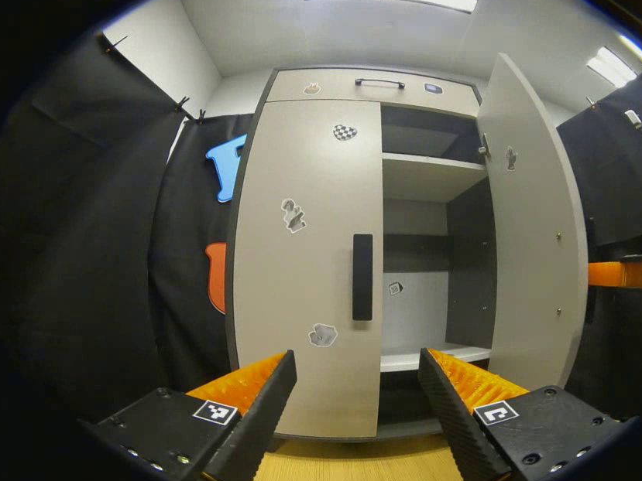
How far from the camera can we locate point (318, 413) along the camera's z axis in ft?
1.13

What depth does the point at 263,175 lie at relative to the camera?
0.41 m

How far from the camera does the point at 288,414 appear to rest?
1.142 ft

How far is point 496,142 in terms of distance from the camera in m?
0.35

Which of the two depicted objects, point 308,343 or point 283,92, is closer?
point 308,343

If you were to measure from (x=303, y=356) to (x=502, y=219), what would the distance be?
44.6cm

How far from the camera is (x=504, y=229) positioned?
355 millimetres

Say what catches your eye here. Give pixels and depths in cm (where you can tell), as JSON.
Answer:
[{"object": "pale wooden tabletop", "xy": [343, 475]}, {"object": "sticker-dotted shoe cabinet", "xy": [304, 235], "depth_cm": 39.2}]

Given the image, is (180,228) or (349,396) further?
(180,228)

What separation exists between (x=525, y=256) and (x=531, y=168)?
162 mm

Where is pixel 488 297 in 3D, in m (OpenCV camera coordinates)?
(0.338, 0.134, 0.410)

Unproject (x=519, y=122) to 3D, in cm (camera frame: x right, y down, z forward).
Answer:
(31.6, -23.5, 26.9)

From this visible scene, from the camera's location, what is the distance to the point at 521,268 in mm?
300

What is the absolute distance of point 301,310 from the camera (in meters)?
0.38

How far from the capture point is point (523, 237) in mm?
297

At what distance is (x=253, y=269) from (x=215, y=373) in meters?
0.71

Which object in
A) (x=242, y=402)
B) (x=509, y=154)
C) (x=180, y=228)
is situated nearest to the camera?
(x=242, y=402)

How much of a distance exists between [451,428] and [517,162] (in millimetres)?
433
